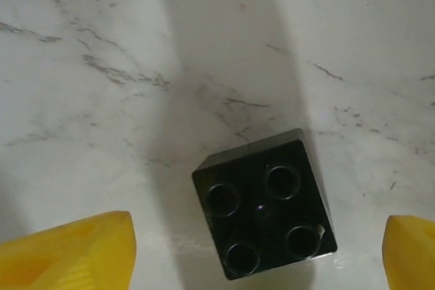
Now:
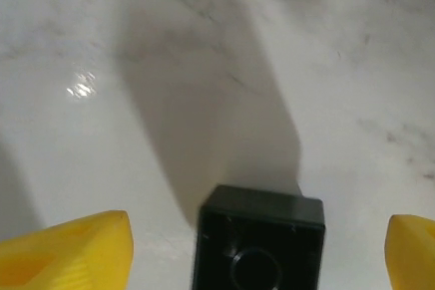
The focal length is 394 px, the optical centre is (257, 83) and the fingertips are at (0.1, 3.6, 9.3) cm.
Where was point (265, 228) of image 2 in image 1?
out of view
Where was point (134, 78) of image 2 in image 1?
[162, 182]
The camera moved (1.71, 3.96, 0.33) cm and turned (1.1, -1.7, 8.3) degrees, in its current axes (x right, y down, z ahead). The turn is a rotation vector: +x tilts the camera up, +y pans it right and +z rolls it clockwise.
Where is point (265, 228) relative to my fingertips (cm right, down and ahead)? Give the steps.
Same point in image 1: out of view, so can't triangulate
Depth by eye ≈ 9.6 cm
Right of the camera = (x - centre x) * depth / focal length = (265 - 257) * 9.6 / 394 = 0.2 cm
Down from the camera = (y - centre y) * depth / focal length = (228 - 83) * 9.6 / 394 = 3.5 cm
Offset = (right, down, depth) - fingertips = (0.2, 3.5, 9.6) - (0.1, 3.6, 9.3) = (0.1, -0.1, 0.3) cm
Between the fingers? yes
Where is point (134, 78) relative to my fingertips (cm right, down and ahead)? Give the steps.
Same point in image 1: (162, 182)
Lens distortion: small
With the camera's turn undone = (162, 182) rotated by (-1.1, 1.7, -8.3) degrees = (190, 201)
Shift in y = 201 - 78 = 123 px
Pixels from centre = 201 - 83 = 118 px
Depth = (focal length * move down - pixels from centre * move ahead) / shift = (394 * 3.96 - 118 * 0.33) / 123 = (1560.24 - 38.94) / 123 = 1521.3 / 123 = 12.4 cm
Right of the camera = (x - centre x) * depth / focal length = (134 - 257) * 12.4 / 394 = -3.9 cm
Down from the camera = (y - centre y) * depth / focal length = (78 - 83) * 12.4 / 394 = -0.2 cm
Offset = (right, down, depth) - fingertips = (-3.9, -0.2, 12.4) - (0.1, 3.6, 9.3) = (-4.0, -3.8, 3.1) cm
Between the fingers? no
